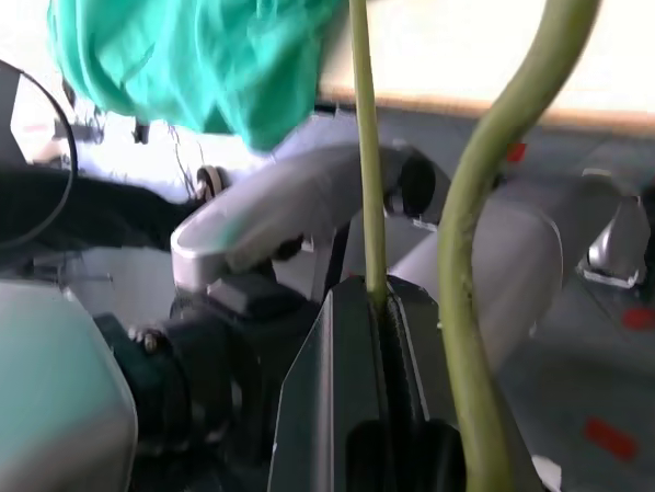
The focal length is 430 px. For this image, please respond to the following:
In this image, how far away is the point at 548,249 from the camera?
29.3 centimetres

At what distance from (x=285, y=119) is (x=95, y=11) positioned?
12.6 centimetres

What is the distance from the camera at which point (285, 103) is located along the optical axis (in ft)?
0.70

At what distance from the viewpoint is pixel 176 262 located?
39.0 centimetres

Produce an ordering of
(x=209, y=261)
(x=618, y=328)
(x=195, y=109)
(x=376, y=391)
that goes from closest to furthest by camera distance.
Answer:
(x=376, y=391) < (x=195, y=109) < (x=209, y=261) < (x=618, y=328)

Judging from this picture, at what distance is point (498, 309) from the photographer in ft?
0.85

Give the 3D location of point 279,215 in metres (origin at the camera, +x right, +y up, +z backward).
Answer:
(-0.046, 0.030, -0.423)

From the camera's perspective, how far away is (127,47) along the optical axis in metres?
0.24

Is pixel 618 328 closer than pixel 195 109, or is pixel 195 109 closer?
pixel 195 109

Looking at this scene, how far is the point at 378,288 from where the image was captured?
84 millimetres

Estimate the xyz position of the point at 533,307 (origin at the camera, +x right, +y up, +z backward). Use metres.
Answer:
(0.138, -0.041, -0.286)

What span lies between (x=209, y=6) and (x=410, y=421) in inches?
7.73

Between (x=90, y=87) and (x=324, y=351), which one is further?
(x=90, y=87)

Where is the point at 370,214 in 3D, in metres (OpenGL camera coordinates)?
(0.009, 0.007, -0.090)

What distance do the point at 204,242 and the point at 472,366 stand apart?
35.3 cm

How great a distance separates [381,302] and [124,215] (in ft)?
3.24

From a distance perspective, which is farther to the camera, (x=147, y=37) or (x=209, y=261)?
(x=209, y=261)

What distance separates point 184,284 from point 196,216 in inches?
2.89

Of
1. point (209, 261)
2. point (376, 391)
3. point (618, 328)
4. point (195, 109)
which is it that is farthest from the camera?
point (618, 328)

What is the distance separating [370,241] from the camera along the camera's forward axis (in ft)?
0.30

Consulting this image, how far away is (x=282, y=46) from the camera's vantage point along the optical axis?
0.639 feet

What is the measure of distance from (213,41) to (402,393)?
0.19 meters

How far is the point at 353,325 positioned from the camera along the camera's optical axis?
0.07 meters
